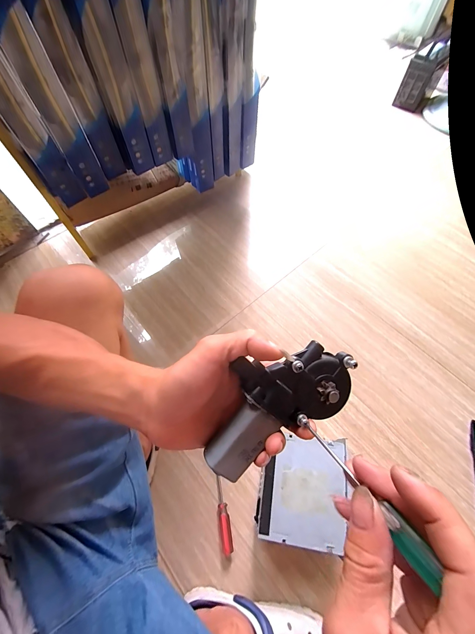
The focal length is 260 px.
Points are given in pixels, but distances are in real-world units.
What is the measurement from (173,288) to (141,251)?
8.46 inches

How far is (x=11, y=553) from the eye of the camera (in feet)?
0.986

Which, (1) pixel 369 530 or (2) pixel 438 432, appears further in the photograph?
(2) pixel 438 432

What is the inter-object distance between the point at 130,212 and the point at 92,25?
60.1cm

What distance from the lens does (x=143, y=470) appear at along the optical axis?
0.401 m

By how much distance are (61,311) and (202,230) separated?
0.719m

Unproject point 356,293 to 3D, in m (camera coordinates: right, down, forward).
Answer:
(0.363, -0.072, 0.797)

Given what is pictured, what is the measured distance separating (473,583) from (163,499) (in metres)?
0.608

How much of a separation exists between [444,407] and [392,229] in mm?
596

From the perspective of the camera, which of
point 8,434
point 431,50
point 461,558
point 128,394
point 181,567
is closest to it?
point 461,558

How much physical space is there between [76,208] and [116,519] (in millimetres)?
820

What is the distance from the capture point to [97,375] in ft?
0.739

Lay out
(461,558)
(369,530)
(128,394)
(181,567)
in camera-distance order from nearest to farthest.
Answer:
(461,558) < (369,530) < (128,394) < (181,567)

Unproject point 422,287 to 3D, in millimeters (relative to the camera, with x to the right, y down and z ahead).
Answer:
(566, -89, 801)

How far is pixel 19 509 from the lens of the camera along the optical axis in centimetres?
31.5

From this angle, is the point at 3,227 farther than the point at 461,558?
Yes

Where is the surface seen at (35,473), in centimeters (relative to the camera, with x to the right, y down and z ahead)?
(-23.6, 18.3, 30.8)

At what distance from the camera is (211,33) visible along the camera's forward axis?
1.865ft

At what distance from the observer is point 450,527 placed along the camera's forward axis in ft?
0.380

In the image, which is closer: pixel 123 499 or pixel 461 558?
pixel 461 558

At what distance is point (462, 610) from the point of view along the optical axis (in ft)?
0.336

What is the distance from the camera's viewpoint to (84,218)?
32.96 inches

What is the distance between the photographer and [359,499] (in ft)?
0.490
